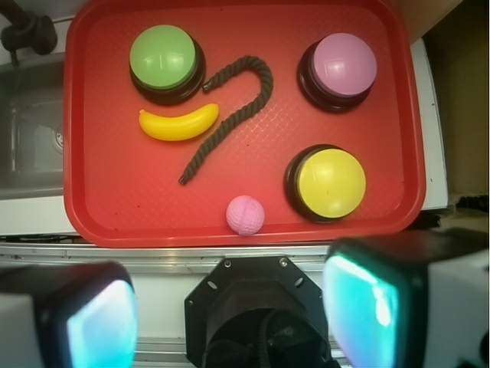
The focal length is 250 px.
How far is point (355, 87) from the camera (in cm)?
26.5
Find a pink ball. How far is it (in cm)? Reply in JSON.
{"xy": [246, 215], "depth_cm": 25.8}
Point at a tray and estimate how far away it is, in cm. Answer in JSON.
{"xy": [100, 206], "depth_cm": 28.7}
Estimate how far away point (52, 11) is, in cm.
29.0
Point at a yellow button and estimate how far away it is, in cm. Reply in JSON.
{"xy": [331, 182], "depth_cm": 25.3}
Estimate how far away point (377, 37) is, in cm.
30.0
